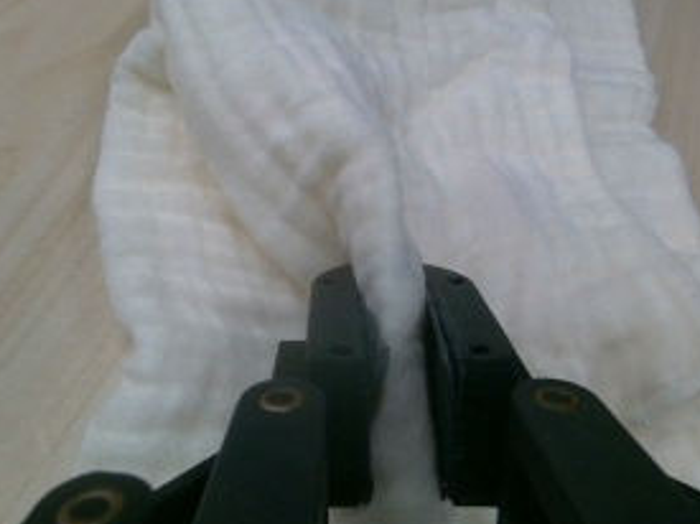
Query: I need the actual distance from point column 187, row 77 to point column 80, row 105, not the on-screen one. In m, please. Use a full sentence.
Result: From point column 187, row 77 to point column 80, row 105 it is 0.040 m.
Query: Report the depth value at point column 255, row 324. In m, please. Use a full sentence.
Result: Judging by eye, point column 255, row 324 is 0.094 m from the camera.
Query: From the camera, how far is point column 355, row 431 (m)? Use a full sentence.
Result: Relative to the camera, point column 355, row 431 sits at a depth of 0.071 m.
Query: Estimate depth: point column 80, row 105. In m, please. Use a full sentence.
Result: From the viewpoint of this photo, point column 80, row 105 is 0.130 m away.
